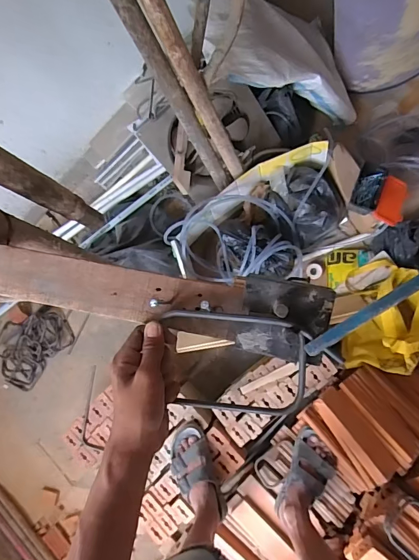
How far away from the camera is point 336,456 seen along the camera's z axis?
1.037 m

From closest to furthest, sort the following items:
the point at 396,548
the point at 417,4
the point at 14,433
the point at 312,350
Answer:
1. the point at 312,350
2. the point at 396,548
3. the point at 417,4
4. the point at 14,433

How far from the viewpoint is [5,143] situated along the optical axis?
1083 millimetres

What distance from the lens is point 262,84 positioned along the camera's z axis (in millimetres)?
1060

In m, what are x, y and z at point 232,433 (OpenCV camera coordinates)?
(0.063, 0.425, 1.108)

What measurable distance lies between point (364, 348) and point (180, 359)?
0.571 metres

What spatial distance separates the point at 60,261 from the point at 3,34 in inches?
31.64

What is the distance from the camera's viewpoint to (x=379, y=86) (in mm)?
1295

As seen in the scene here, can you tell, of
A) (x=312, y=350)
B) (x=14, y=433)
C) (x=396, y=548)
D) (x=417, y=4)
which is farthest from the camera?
(x=14, y=433)

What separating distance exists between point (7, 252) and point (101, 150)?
101.6 cm

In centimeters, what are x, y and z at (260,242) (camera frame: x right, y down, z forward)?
(14.7, -10.8, 114.5)

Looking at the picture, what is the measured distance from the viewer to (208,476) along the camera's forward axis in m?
1.045

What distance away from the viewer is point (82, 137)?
131.0cm

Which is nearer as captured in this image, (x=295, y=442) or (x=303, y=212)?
(x=295, y=442)

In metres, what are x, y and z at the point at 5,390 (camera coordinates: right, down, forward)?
(-0.739, 0.402, 1.450)

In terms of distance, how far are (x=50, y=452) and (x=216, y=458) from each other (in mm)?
647

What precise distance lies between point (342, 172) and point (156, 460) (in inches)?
39.43

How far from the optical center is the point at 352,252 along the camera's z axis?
51.25 inches

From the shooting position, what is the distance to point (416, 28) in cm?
111.8

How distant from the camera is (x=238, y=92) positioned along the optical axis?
3.956 ft

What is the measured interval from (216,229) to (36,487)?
109.6cm

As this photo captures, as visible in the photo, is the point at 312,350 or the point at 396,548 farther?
the point at 396,548
